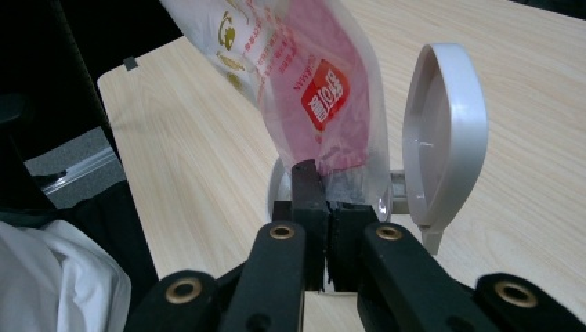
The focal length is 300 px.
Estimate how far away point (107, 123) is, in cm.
47.7
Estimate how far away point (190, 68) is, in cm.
50.2
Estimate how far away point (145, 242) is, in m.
0.41
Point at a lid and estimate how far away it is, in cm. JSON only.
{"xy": [431, 169], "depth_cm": 15.7}
